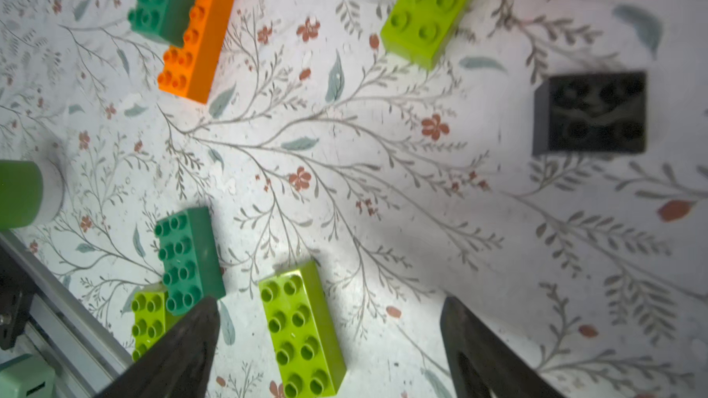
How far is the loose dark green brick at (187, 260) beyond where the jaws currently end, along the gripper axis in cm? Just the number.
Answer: 7.2
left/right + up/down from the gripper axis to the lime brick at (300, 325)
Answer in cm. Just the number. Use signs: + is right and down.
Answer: -1.7, 5.0
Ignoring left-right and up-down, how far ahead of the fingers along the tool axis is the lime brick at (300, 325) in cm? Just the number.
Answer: 2.9
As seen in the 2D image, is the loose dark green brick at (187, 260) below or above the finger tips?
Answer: above
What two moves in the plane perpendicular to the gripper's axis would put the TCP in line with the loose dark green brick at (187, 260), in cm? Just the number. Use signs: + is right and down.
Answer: -10.1, 4.9
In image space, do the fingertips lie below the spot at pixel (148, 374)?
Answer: no
